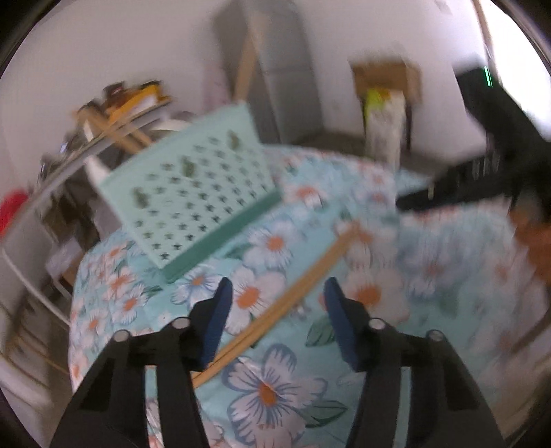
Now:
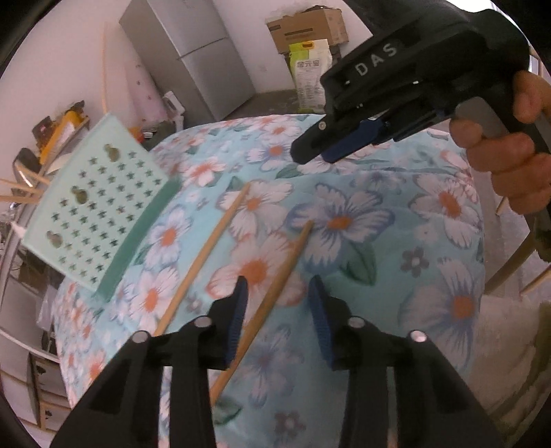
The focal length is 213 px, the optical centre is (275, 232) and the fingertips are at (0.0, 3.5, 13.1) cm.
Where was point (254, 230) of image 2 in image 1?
[369, 261]
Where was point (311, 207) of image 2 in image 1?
[414, 254]
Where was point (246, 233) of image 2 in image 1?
[361, 262]
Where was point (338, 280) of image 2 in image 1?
[432, 312]
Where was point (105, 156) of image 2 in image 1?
[226, 142]
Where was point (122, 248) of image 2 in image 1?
[207, 236]
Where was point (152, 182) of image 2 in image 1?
[259, 185]
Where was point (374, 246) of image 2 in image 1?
[456, 293]
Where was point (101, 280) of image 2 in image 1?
[172, 260]
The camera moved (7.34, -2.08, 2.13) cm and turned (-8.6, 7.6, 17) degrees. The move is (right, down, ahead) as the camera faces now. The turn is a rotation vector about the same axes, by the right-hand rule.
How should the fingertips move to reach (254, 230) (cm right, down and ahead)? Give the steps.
Same point in image 1: (369, 261)
Lens distortion: too large to triangulate
Estimated depth ≈ 15.7 cm
Right of the camera = (x - centre x) × depth / focal length = (254 - 275) × 15.7 / 213 = -1.5 cm
Down from the camera = (y - centre y) × depth / focal length = (230 - 232) × 15.7 / 213 = -0.1 cm
From the fingertips = (right, down, depth) - fingertips = (-1.5, -0.1, 15.7) - (0.0, 3.5, 13.1) = (-1.5, -3.6, 2.6) cm
Between the fingers? no
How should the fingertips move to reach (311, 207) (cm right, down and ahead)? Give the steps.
Same point in image 1: (414, 254)
Lens distortion: too large to triangulate
Estimated depth ≈ 15.3 cm
Right of the camera = (x - centre x) × depth / focal length = (311 - 275) × 15.3 / 213 = 2.6 cm
Down from the camera = (y - centre y) × depth / focal length = (207 - 232) × 15.3 / 213 = -1.8 cm
From the fingertips = (right, down, depth) - fingertips = (2.6, -1.8, 15.3) - (0.0, 3.5, 13.1) = (2.6, -5.3, 2.2) cm
Between the fingers? no
